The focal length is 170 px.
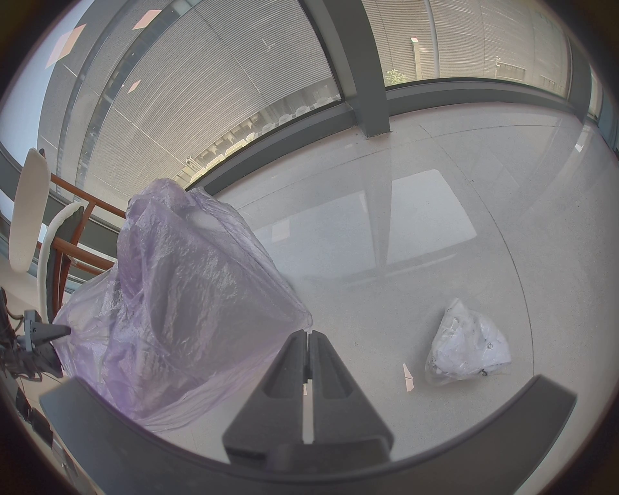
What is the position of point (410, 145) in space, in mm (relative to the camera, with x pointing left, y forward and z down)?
(-232, 305, -235)

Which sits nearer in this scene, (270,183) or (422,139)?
(422,139)

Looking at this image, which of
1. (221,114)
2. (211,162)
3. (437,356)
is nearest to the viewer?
(437,356)

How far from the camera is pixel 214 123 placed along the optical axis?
0.41m

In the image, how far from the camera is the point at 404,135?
12.64 inches

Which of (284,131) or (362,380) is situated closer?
(362,380)

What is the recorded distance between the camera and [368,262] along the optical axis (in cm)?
26.5

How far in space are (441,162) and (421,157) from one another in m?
0.04

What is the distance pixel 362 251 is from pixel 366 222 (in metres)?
0.06

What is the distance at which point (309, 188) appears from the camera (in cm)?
37.3

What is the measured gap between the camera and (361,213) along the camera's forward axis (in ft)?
0.98

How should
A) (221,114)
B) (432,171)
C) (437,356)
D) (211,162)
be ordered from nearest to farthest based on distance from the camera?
(437,356) → (432,171) → (221,114) → (211,162)

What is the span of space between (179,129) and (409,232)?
2.323 feet

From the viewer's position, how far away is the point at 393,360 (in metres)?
0.20

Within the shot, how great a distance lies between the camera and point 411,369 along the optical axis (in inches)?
7.17

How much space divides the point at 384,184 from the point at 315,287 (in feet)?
0.79

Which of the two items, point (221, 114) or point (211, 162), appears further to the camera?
point (211, 162)

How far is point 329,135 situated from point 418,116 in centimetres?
25.6

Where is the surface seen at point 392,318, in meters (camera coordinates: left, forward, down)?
(-0.124, 0.221, 0.103)

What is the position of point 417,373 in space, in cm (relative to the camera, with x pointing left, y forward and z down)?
(-15.5, 17.6, 17.7)

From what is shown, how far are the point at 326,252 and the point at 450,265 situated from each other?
0.685 feet

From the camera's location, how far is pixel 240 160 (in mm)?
467

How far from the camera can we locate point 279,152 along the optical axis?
0.45 metres
